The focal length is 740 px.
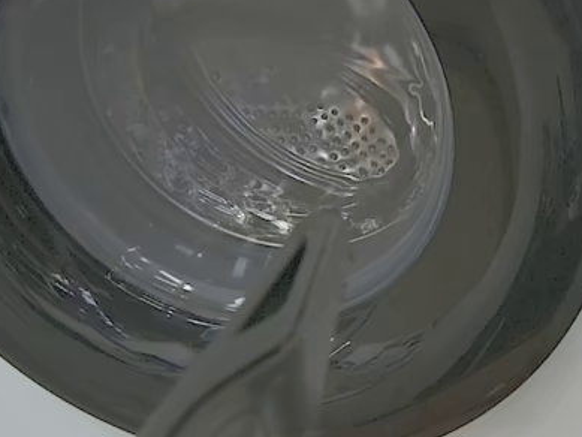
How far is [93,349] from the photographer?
0.528m

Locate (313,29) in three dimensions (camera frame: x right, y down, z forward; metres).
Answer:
(0.012, -0.106, 0.413)

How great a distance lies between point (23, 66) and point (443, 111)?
265 millimetres

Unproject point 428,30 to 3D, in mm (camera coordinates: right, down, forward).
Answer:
(66, -91, 348)

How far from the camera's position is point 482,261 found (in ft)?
1.282

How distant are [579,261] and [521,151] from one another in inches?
2.61

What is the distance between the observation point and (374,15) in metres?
0.383

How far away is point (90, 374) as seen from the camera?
0.533 m

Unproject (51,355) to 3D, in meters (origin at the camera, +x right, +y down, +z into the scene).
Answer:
(-0.147, 0.084, 0.537)

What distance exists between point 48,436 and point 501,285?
1.243ft

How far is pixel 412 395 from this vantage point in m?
0.437

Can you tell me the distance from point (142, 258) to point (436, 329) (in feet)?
0.667

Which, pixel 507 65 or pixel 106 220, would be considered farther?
pixel 106 220

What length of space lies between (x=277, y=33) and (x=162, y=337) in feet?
0.686

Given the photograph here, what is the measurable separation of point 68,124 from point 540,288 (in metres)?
0.311

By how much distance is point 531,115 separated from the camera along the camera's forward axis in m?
0.334

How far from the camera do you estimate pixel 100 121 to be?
1.642ft

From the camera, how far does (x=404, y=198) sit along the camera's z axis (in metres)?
0.434

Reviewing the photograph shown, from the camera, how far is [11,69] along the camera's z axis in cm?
48.8
